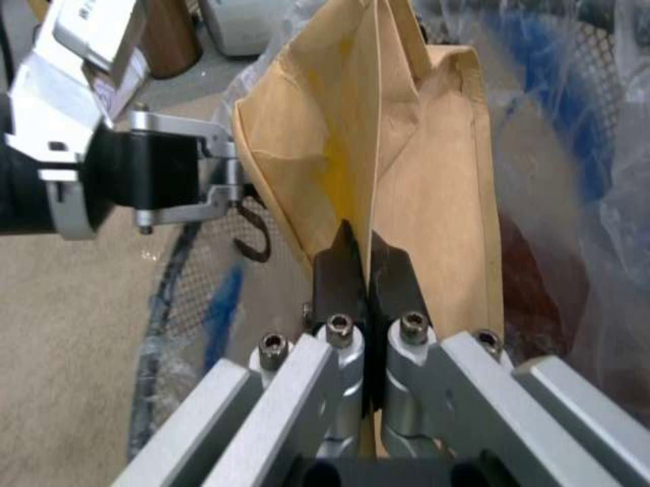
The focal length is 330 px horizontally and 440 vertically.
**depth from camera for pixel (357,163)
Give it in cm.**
Around 13 cm

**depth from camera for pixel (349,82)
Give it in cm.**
Around 13 cm

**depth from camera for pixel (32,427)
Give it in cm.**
Around 64 cm

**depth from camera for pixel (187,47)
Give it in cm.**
Around 130 cm

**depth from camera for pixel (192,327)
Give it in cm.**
Around 19 cm

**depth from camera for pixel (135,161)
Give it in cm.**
Around 15 cm

